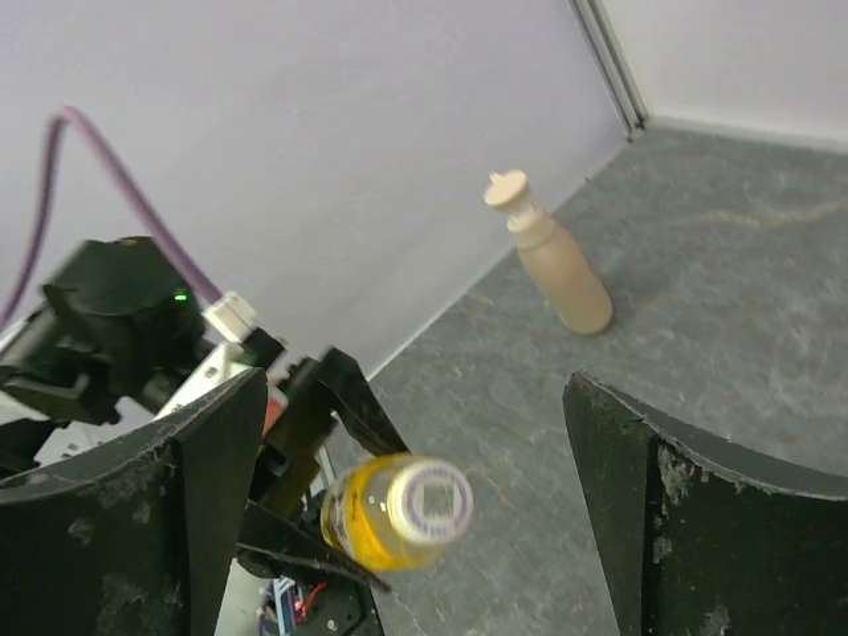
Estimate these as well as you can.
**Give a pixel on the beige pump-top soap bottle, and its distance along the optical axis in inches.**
(553,272), 21.7 in

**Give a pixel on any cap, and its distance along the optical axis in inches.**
(423,500), 7.5 in

